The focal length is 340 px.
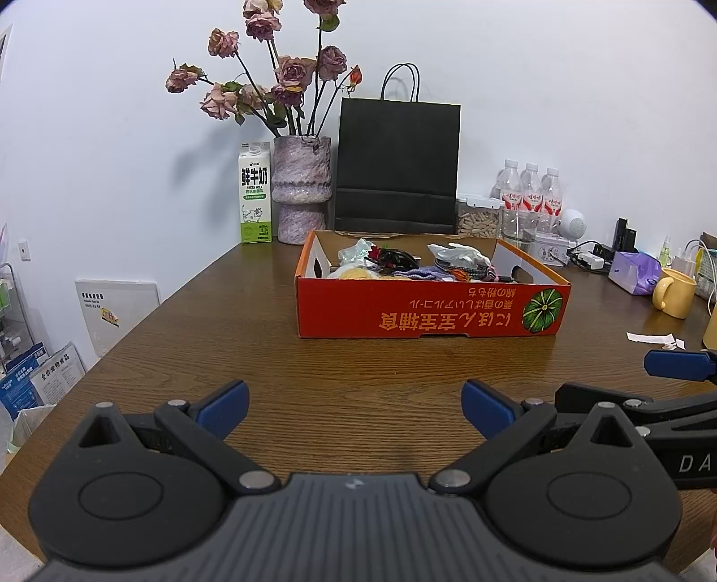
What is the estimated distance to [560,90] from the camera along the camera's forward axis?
632 mm

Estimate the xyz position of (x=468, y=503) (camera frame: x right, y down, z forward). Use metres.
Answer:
(0.021, 0.038, 0.051)

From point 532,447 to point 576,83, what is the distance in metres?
0.998

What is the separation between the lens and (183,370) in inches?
11.85

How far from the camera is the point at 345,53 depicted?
0.651m

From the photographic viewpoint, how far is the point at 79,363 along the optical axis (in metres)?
1.085

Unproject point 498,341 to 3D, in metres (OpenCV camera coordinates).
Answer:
(0.169, 0.049, 0.369)

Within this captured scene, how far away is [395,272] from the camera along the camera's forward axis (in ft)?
1.320

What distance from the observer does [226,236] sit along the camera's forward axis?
2.804 ft

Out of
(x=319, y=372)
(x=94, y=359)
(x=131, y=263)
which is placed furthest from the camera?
(x=94, y=359)

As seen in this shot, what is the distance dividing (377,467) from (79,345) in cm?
148.0

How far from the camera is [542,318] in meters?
0.370

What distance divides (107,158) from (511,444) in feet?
3.857

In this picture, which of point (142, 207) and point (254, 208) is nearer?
point (254, 208)

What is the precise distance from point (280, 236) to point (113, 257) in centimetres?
65.2

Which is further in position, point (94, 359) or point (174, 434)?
point (94, 359)

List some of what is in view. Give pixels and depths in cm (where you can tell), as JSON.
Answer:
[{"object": "purple tissue pack", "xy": [636, 272], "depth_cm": 52.5}, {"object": "orange cardboard box", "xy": [429, 313], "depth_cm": 35.7}, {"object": "brown wooden table", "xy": [268, 366], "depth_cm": 31.8}, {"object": "milk carton", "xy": [255, 192], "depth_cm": 70.7}, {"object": "black paper bag", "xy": [397, 165], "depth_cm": 66.1}, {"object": "yellow mug", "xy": [672, 293]}]

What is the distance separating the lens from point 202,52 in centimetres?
65.0
